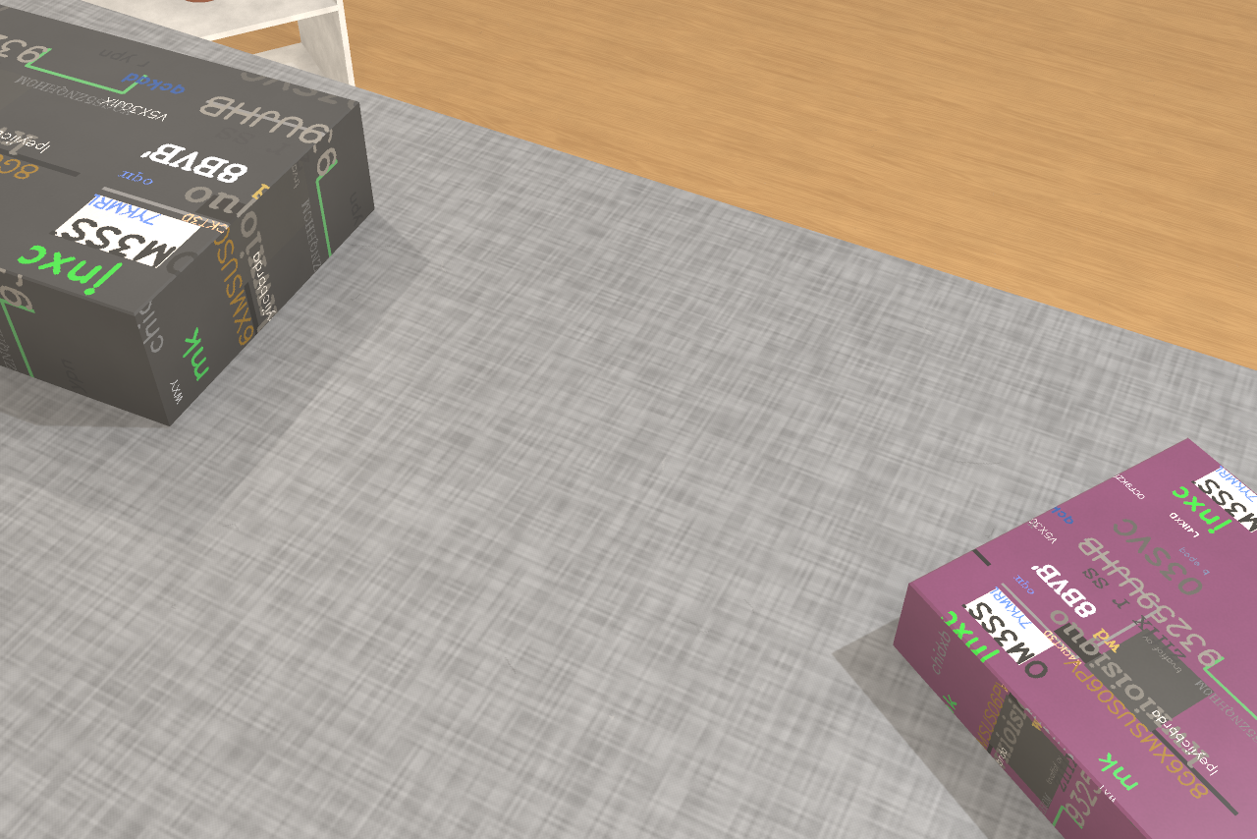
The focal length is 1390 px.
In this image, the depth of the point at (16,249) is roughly 52.1 cm.
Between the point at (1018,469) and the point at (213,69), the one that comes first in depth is the point at (1018,469).
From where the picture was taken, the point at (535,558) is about 49.5 cm away.
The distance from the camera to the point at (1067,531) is 46.1 cm.
